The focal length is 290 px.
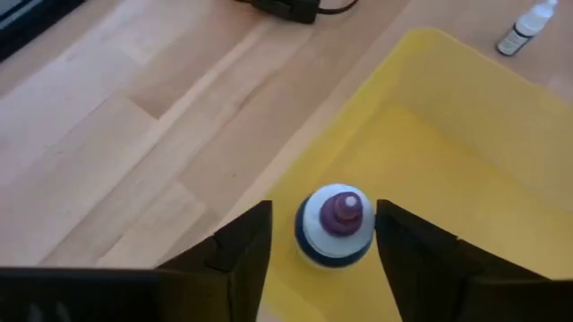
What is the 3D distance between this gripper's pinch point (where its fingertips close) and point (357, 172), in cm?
11.5

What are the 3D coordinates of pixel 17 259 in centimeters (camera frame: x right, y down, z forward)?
(-17.9, 6.3, 18.9)

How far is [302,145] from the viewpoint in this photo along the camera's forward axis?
0.223m

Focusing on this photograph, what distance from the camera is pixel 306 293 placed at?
0.187 m

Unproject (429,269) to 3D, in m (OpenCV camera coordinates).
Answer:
(0.034, 0.026, 0.070)

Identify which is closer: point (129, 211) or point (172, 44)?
point (129, 211)

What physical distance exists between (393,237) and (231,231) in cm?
4.9

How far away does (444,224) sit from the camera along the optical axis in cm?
20.5

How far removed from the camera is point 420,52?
0.654 ft

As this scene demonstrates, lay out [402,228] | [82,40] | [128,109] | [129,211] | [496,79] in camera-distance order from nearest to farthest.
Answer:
[402,228]
[496,79]
[129,211]
[128,109]
[82,40]

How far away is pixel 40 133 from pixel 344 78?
0.244 meters

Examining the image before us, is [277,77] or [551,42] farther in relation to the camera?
[551,42]

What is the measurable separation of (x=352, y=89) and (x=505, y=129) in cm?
11.4

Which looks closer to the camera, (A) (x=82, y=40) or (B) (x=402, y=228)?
(B) (x=402, y=228)

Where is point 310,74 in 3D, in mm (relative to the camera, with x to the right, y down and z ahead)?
(18, -76, 246)

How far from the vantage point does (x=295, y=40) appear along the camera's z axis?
25.7 centimetres

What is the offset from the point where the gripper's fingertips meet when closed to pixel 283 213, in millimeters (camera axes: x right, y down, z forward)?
(-14, 16, 95)

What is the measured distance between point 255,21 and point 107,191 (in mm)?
190

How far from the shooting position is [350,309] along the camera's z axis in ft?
0.604

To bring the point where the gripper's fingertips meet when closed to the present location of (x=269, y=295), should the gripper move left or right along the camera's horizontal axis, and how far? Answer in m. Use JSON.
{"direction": "left", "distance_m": 0.023}

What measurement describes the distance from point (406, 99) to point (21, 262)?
0.301 m

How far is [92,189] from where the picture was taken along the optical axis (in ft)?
0.678

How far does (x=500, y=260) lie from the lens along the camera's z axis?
0.063 metres

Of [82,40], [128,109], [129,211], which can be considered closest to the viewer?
[129,211]

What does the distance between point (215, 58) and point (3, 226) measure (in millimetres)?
195

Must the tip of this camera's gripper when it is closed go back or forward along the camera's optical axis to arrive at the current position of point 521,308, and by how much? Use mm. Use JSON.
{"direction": "back", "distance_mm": 64}

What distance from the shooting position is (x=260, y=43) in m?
0.255
